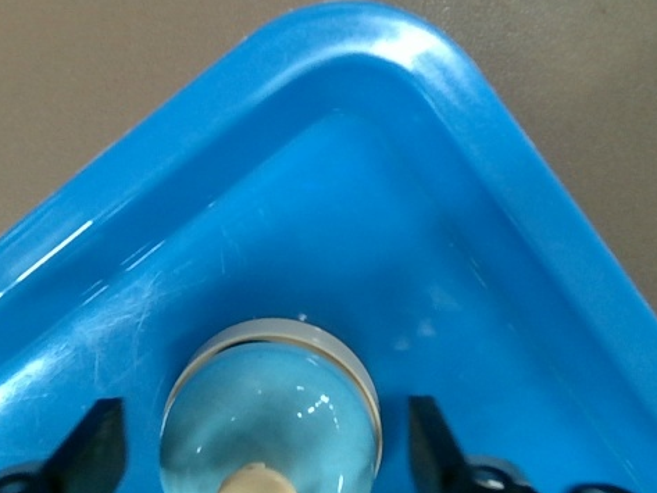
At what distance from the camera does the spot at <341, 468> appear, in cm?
Around 14.0 centimetres.
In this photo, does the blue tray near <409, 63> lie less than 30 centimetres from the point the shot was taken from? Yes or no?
Yes.
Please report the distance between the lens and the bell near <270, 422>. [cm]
Around 13.7 centimetres.
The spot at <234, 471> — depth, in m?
Around 0.132 metres.
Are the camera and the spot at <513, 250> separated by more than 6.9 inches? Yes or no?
No.
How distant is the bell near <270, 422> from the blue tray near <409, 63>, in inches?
Around 3.7 inches.
